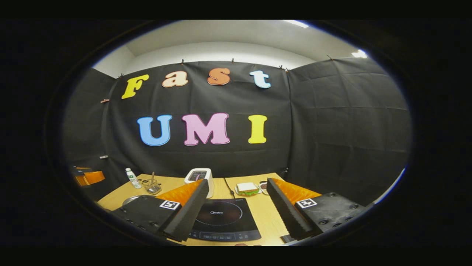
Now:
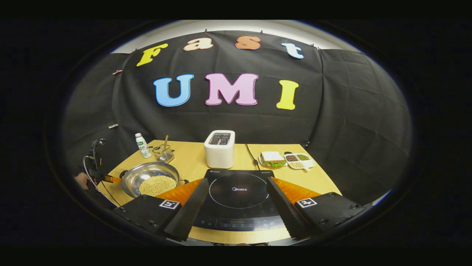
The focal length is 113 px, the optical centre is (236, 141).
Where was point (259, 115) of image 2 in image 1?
[233, 152]
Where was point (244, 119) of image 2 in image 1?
[220, 157]
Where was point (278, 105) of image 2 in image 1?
[249, 141]
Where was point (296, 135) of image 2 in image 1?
[272, 164]
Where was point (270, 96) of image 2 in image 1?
[241, 132]
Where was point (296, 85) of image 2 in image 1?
[265, 118]
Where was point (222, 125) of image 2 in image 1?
[200, 163]
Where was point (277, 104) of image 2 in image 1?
[249, 140]
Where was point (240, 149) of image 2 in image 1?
[219, 183]
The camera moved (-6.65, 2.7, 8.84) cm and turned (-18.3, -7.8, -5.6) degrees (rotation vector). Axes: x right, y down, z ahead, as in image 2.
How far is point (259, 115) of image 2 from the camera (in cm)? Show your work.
In image 1: (233, 152)
Lens distortion: too large to triangulate
Depth ≈ 75.3 cm
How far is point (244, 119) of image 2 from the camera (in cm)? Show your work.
In image 1: (220, 157)
Lens distortion: small
With the camera's turn undone = (220, 157) rotated by (18.3, 7.8, 5.6) degrees = (236, 120)
Shift in x = 236 - 244 = -8 px, too small to triangulate
Depth ≈ 76.4 cm
